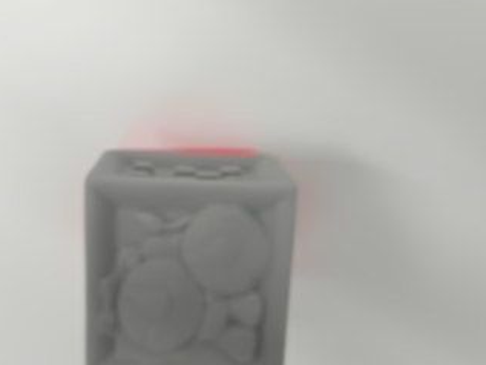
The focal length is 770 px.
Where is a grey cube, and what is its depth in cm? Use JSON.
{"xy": [189, 230], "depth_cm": 20.2}
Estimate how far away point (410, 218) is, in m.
0.306
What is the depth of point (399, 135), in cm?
29.7
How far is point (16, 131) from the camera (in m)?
0.299
